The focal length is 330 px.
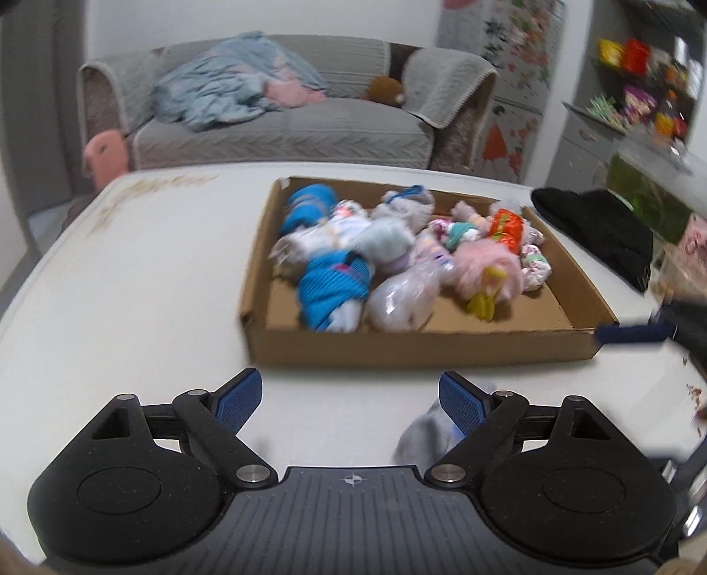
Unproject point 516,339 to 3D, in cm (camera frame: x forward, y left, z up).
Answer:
(22.7, -12.4, -3.0)

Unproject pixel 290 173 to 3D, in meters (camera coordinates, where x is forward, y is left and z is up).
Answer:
(0.497, 0.099, 0.202)

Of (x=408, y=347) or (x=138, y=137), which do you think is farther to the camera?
(x=138, y=137)

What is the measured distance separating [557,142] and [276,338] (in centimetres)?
177.0

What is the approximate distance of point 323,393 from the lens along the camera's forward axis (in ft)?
0.730

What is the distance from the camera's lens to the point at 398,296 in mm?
243

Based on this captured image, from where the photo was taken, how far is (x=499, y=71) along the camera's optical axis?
117.4cm

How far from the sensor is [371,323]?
0.245m

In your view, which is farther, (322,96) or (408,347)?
(322,96)

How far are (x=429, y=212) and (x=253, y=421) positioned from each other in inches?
11.44

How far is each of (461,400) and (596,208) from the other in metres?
0.522

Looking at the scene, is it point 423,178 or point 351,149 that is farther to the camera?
point 351,149

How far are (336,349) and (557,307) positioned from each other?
10.19 inches

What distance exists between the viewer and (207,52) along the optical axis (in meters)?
1.096

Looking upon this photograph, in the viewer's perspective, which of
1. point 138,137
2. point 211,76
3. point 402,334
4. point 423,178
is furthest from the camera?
point 211,76

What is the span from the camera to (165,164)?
1015mm

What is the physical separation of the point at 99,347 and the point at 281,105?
50.64 inches

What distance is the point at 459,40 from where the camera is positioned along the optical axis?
122.9 centimetres

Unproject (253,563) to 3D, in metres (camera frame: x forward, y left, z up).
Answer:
(0.033, 0.014, -0.036)

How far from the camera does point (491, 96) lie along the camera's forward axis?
1.060 metres

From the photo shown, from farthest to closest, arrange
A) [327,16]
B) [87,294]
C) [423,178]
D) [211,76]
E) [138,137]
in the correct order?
[327,16] → [211,76] → [138,137] → [423,178] → [87,294]

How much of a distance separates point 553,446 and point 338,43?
1.837 meters

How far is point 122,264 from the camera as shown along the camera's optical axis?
0.296 metres
